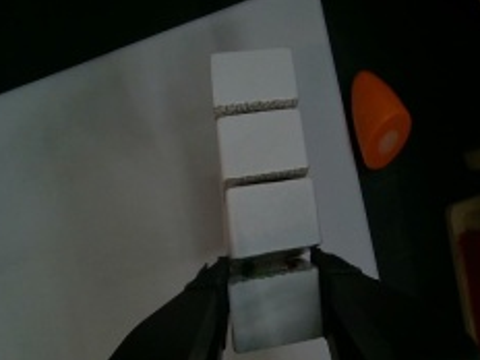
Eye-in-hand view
Find the real distance, not the image one, between the orange wedge at (x=381, y=110) and the white rectangular cutting board at (x=114, y=214). [inches] 6.2 inches.
How wide do my fingers need to spread to hold the orange wedge? [inches] 1.2 inches.
What depth does the camera see the orange wedge at? [inches] 7.1 inches.
